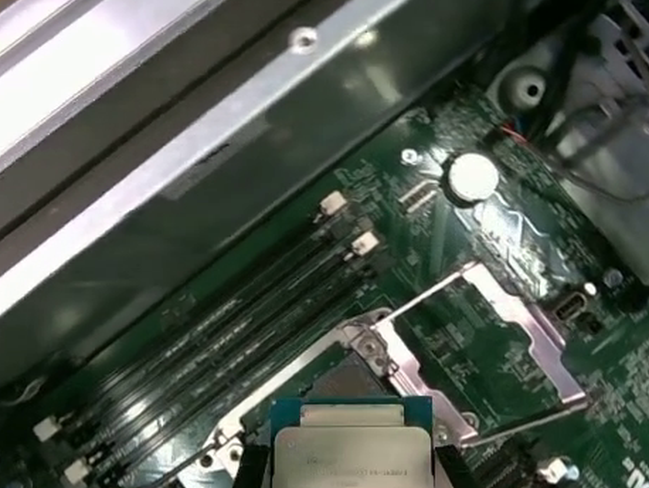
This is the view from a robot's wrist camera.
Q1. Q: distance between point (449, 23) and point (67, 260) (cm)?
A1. 14.1 cm

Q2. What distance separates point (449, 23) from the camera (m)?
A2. 0.179 m

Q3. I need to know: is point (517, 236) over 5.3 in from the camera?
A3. yes

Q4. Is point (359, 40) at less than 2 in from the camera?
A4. no

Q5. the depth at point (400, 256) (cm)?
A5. 23.9 cm

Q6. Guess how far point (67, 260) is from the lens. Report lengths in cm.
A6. 9.0 cm

